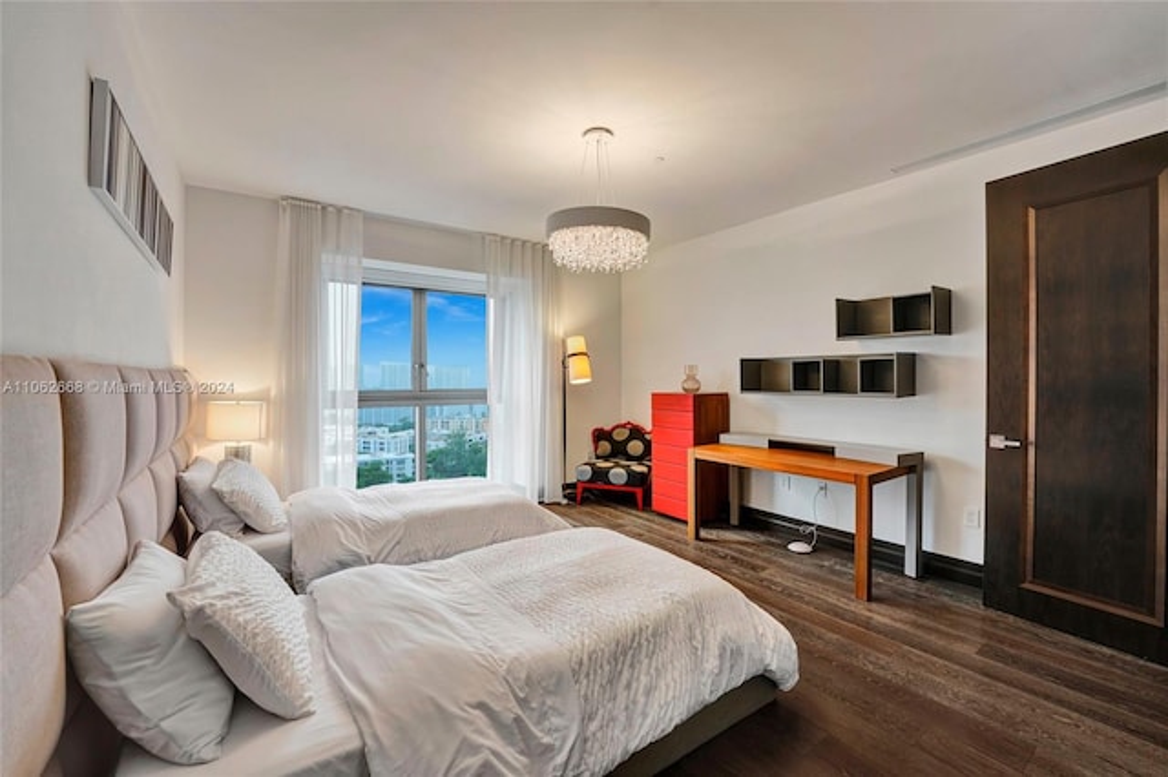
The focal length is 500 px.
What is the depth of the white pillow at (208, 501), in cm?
234.8
